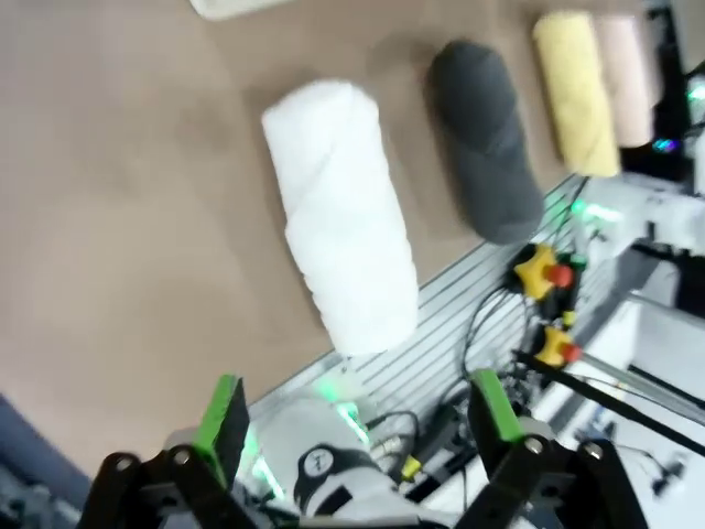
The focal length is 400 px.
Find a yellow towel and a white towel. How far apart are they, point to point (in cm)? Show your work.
Yellow towel: pixel (564, 33), depth ≈ 36.4 cm
White towel: pixel (346, 230), depth ≈ 27.3 cm
Gap in the image plane ≈ 35.6 cm
Depth gap = 36.4 - 27.3 = 9.1 cm
Total distance = √(gap in the image plane² + depth gap²) = √(35.6² + 9.1²) = 36.7 cm
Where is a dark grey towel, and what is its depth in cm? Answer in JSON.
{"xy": [470, 83], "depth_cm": 30.3}
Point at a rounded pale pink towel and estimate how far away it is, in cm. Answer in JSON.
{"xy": [628, 77], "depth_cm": 44.9}
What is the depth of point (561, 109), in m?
0.429
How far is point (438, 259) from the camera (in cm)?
42.1
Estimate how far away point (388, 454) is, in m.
0.684
